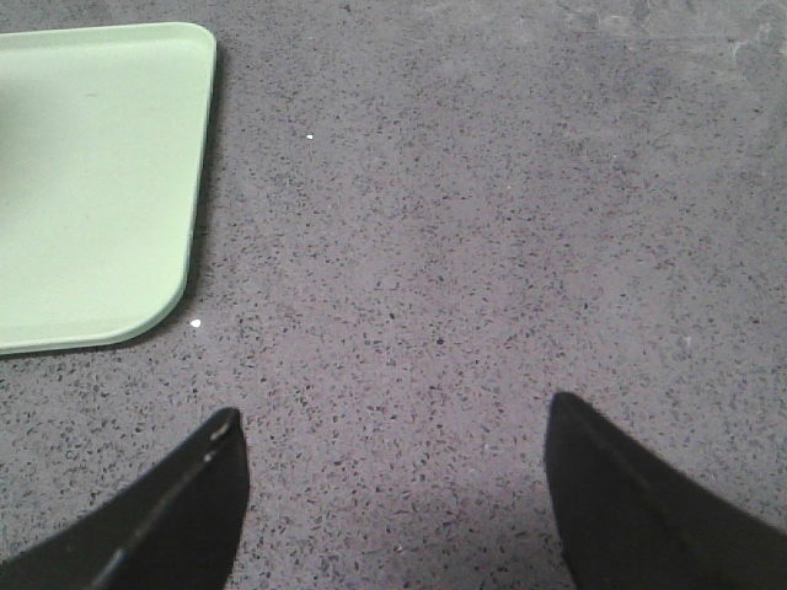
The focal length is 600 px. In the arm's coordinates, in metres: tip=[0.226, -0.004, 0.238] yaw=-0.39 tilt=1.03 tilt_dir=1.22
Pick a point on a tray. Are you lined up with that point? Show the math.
Tray: at (105, 105)
Going straight down, the gripper lands: below the picture
Error right in the picture ~ -0.198 m
Error up in the picture ~ 0.289 m
Picture right, in the arm's axes = (cos(yaw), sin(yaw)) = (cos(-0.39), sin(-0.39)) = (0.925, -0.380)
Picture up, in the arm's axes = (-sin(yaw), cos(yaw)) = (0.380, 0.925)
Move = error right * picture right + error up * picture up = -0.198 * (0.925, -0.380) + 0.289 * (0.380, 0.925) = (-0.073, 0.343) m
New position = tip + move = (0.226, -0.004) + (-0.073, 0.343) = (0.153, 0.339) m
Length of the move = sqrt((-0.073)**2 + 0.343**2) = 0.351 m
Lined up (within 0.02 m)? 0.351 >= 0.02, so no
